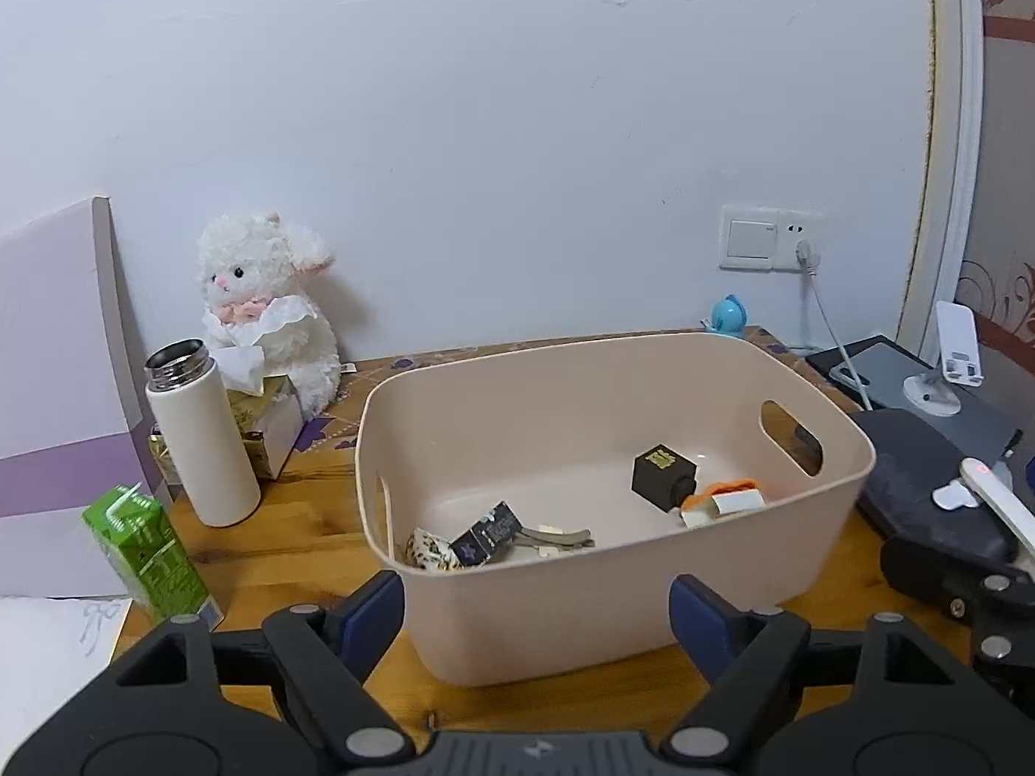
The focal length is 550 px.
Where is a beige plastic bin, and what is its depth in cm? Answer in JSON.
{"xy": [611, 604], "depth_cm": 26.4}
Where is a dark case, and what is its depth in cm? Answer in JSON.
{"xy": [929, 485], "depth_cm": 36.7}
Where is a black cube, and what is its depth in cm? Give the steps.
Pixel: (663, 476)
Edges: (635, 460), (691, 495)
Apparent size = sqrt((691 - 635)^2 + (495 - 460)^2) = 66 px
True size ≈ 5.2 cm
Depth = focal length * true size / apparent size = 550 * 5.2 / 66 = 43.3 cm
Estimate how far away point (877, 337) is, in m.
0.799
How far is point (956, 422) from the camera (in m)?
0.597
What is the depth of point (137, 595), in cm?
29.0
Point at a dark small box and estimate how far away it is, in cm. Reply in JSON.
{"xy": [487, 541], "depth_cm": 35.8}
